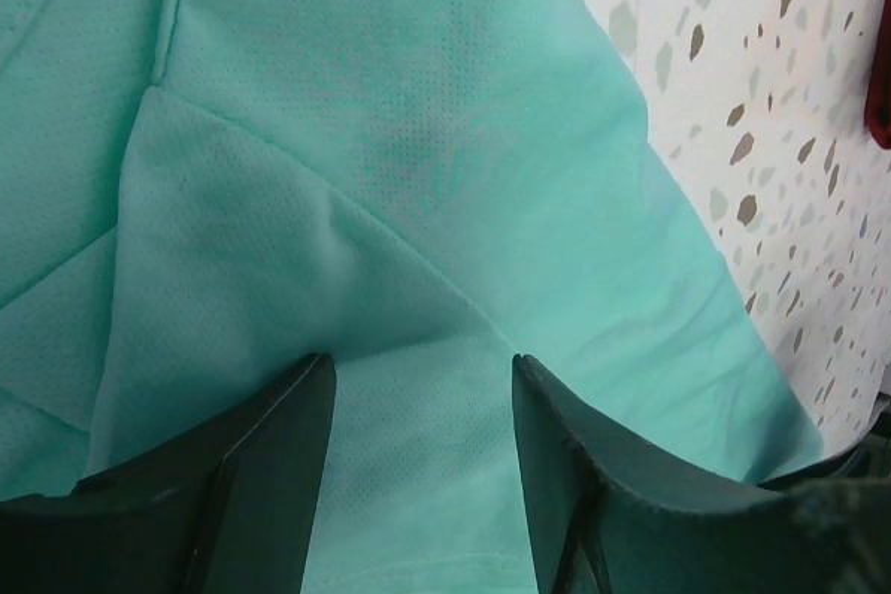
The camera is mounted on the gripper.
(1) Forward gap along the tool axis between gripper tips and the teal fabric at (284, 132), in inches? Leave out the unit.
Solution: 1
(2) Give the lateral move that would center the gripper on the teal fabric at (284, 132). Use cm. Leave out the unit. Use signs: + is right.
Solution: -3
